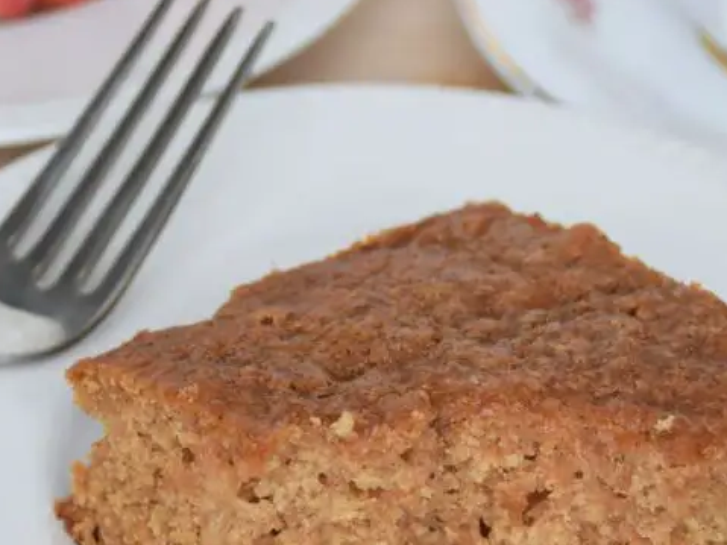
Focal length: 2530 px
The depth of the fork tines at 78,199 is 354 millimetres.
